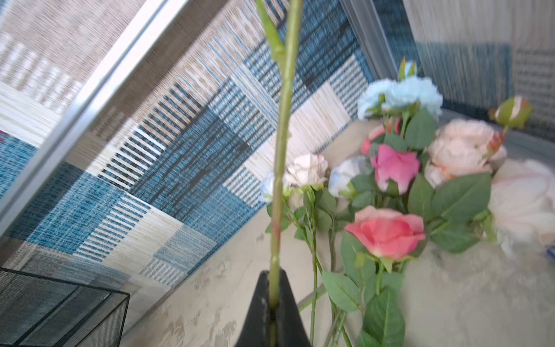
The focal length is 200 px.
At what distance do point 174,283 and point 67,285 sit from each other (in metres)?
0.23

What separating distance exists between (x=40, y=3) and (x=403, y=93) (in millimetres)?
506

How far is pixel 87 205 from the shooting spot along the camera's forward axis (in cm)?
42.6

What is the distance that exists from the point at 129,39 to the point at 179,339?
21.50 inches

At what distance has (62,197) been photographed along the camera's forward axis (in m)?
0.40

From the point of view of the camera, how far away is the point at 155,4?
25.8cm

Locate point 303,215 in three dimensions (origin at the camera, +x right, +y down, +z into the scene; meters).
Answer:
(0.050, 0.075, 0.401)

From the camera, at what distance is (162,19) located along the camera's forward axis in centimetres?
26.9

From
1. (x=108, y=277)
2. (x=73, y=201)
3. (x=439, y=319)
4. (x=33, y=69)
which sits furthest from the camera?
(x=108, y=277)

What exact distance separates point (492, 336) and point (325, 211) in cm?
22.1

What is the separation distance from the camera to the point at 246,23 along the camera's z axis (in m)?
0.35

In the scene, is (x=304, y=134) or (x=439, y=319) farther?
(x=304, y=134)

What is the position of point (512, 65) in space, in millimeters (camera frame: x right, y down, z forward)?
(279, -121, 248)

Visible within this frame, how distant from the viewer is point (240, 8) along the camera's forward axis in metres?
0.33

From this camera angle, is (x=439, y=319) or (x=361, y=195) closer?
(x=439, y=319)

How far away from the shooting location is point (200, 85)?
14.78 inches

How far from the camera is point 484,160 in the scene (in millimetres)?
231

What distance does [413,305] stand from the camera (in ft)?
0.81

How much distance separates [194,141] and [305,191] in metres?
0.25

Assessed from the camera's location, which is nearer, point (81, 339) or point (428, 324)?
point (428, 324)

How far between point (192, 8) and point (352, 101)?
355 millimetres

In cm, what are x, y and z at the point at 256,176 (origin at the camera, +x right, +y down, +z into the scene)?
(-5.4, 0.6, 50.4)

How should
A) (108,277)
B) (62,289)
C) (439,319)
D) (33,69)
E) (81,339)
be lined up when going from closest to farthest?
(439,319) < (33,69) < (62,289) < (108,277) < (81,339)
